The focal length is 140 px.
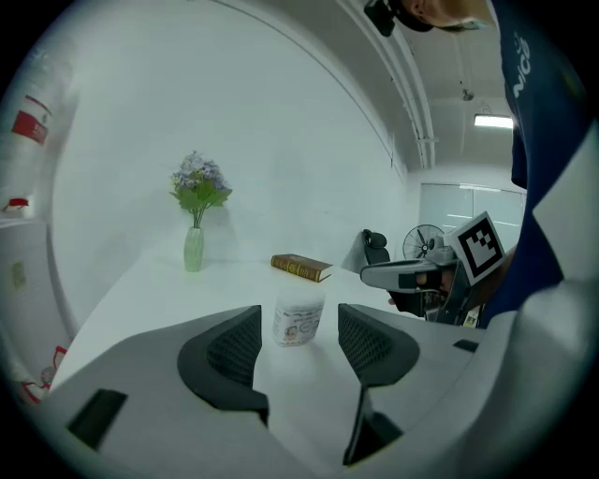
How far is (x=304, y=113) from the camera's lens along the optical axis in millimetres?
655

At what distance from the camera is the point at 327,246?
3.091ft

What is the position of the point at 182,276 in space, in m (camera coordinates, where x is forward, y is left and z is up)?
(0.314, 0.320, -0.104)

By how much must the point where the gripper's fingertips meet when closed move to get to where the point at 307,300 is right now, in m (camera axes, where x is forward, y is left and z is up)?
(0.080, -0.002, -0.035)

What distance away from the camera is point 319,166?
0.79 m

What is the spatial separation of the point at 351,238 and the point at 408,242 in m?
1.87

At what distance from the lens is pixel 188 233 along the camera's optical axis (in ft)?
1.11

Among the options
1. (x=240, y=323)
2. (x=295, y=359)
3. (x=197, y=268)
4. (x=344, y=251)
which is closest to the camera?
(x=240, y=323)

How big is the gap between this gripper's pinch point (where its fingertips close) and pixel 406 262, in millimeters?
180

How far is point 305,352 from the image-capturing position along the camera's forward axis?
0.18 m

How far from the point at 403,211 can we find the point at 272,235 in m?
3.01

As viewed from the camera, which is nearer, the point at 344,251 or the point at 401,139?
the point at 344,251

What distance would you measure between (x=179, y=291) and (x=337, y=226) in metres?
0.94

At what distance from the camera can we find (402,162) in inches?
88.20

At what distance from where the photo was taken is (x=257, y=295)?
0.33 meters

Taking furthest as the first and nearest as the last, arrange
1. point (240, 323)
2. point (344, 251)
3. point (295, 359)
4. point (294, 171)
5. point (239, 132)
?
point (344, 251), point (294, 171), point (239, 132), point (295, 359), point (240, 323)

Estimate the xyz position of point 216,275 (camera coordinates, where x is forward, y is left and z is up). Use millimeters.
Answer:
(384, 253, -112)

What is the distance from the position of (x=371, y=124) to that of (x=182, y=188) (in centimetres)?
182.5

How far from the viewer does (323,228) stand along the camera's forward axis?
0.89 meters

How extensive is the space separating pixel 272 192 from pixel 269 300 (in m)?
0.47

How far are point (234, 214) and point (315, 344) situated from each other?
1.676ft

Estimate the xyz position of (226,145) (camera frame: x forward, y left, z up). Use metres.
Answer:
(0.451, 0.287, 0.361)

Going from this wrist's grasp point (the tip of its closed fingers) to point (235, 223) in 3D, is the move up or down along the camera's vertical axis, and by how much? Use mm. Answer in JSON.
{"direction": "up", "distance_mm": 115}

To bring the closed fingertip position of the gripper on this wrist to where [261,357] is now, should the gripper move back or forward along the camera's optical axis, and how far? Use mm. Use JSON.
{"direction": "forward", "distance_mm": 43}

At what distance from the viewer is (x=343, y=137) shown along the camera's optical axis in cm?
90.6

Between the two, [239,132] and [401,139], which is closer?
[239,132]

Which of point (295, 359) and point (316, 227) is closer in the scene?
point (295, 359)
